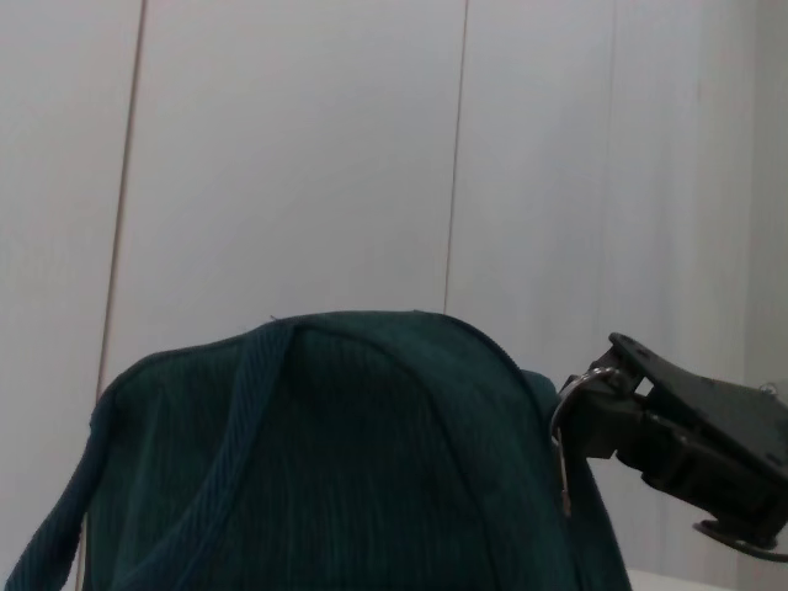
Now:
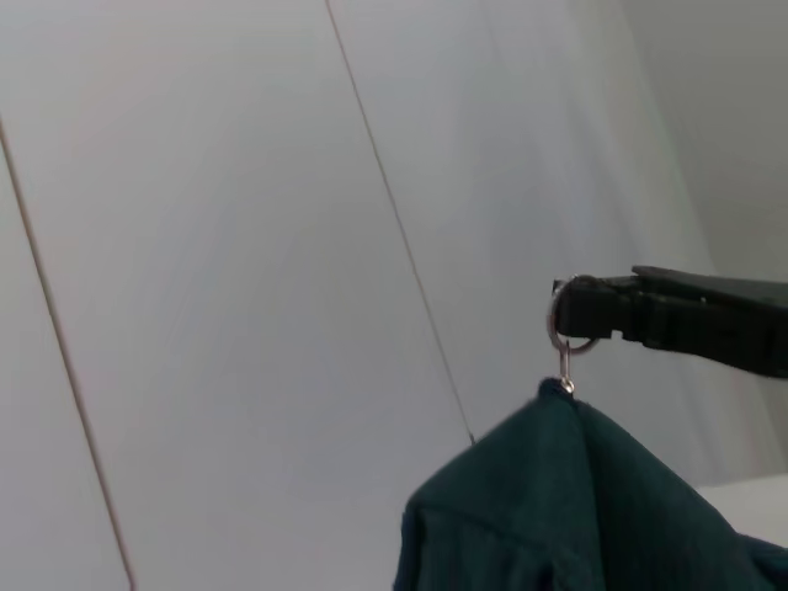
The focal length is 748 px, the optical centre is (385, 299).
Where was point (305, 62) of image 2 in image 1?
[425, 42]
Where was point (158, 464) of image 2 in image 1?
[162, 312]
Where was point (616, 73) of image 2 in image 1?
[719, 173]
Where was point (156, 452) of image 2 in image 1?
[165, 302]
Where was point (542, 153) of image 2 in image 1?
[613, 213]
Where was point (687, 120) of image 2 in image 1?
[772, 244]
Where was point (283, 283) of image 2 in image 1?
[327, 217]
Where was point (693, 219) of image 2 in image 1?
[741, 339]
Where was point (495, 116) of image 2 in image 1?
[581, 161]
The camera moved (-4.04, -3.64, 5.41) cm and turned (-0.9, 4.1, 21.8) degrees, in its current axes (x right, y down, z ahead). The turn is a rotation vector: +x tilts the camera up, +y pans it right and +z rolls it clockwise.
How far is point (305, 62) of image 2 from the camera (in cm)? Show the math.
In image 1: (425, 42)
Lens distortion: small
Without the rotation = (425, 42) rotated by (0.9, -4.1, -21.8) degrees = (271, 42)
Disparity in x = 271 - 305 = -34 px
Pixels from centre = 271 - 385 = -114 px
Depth = (focal length * move right - pixels from centre * move ahead) / disparity = (748 * (-4.04) - (-114) * 5.41) / (-34) = (-3021.92 - (-616.74)) / (-34) = -2405.18 / (-34) = 70.7 cm
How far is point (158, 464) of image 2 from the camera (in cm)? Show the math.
In image 1: (162, 312)
Lens distortion: small
Without the rotation = (162, 312) rotated by (0.9, -4.1, -21.8) degrees = (123, 395)
Disparity in y = 395 - 464 = -69 px
Pixels from centre = 395 - 299 = 96 px
Depth = (focal length * move down - pixels from centre * move ahead) / disparity = (748 * (-3.64) - 96 * 5.41) / (-69) = (-2722.72 - 519.36) / (-69) = -3242.08 / (-69) = 47.0 cm
